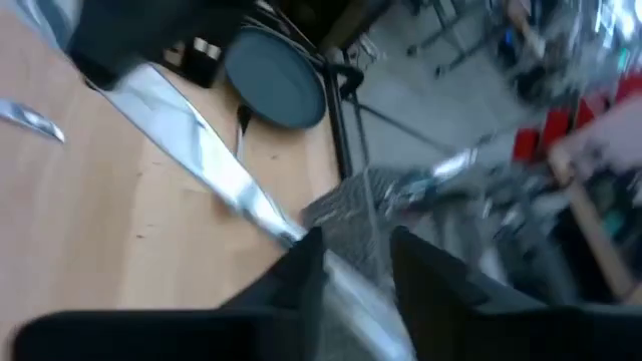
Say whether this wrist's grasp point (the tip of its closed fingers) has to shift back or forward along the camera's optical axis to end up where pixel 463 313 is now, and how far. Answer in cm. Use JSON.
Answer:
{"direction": "back", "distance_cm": 5.2}

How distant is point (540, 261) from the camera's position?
2138 millimetres

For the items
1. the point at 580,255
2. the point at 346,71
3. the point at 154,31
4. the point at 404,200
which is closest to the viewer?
the point at 154,31

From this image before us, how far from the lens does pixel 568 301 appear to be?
1960 mm

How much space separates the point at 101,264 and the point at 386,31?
11.621 feet

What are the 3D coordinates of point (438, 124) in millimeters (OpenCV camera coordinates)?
(1148, -558, 3183)

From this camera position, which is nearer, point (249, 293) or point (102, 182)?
point (249, 293)

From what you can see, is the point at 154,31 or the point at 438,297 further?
the point at 154,31

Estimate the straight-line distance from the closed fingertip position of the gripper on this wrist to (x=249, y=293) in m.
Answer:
0.054

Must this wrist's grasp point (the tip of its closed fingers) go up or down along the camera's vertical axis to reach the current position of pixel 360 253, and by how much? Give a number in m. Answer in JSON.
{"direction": "down", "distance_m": 0.061}

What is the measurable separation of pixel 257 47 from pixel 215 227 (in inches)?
12.26

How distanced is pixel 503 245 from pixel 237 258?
2.652m

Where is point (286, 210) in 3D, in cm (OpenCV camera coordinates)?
(-5.0, 4.0, 44.8)

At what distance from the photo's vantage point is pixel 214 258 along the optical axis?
1.167ft

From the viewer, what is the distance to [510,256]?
244.5cm

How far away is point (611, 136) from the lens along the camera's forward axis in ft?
9.796

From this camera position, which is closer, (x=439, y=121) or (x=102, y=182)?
(x=102, y=182)

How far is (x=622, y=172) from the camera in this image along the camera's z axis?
2.251m

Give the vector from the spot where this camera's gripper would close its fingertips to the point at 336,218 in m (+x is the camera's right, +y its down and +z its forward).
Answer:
(0.007, 0.027, 0.292)

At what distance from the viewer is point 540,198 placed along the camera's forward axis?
2.591 meters

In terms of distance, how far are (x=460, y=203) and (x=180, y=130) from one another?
13.22 inches

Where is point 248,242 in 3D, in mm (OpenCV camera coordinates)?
(-90, 74, 391)

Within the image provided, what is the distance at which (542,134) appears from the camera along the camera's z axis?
3.399m

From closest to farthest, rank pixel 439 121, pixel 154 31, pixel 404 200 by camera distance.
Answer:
pixel 154 31
pixel 404 200
pixel 439 121

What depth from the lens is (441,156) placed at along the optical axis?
9.538 ft

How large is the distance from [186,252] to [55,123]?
17.6 centimetres

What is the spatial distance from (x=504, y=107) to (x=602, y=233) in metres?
3.045
